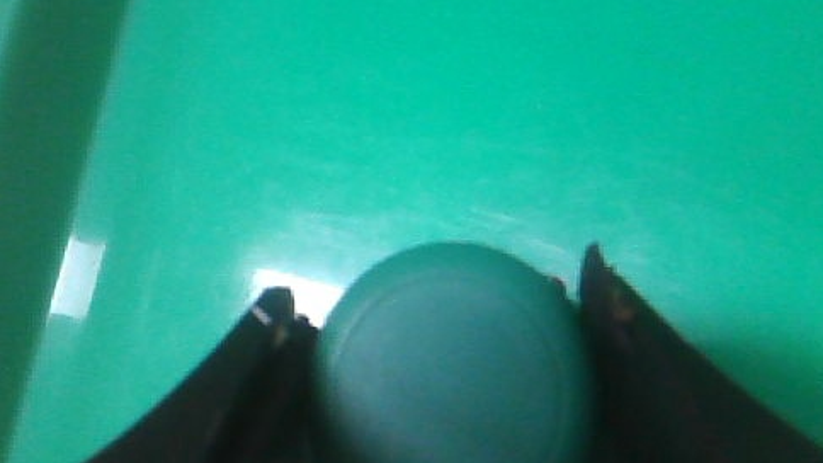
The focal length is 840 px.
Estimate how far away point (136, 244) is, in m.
0.209
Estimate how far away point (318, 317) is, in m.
0.193
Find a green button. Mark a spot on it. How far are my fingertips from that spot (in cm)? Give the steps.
Where the fingertips would meet: at (449, 346), depth ≈ 11.7 cm
Green button: at (454, 383), depth ≈ 8.8 cm
Ahead = object depth - fingertip depth = 8.8 - 11.7 = -2.9 cm
Right of the fingertips ≈ 0.0 cm
Down from the fingertips ≈ -0.4 cm
Distance = sqrt(ahead^2 + right^2 + down^2) = sqrt((-2.9)^2 + 0.0^2 + (-0.4)^2) = 2.9 cm
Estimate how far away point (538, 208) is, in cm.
19.1
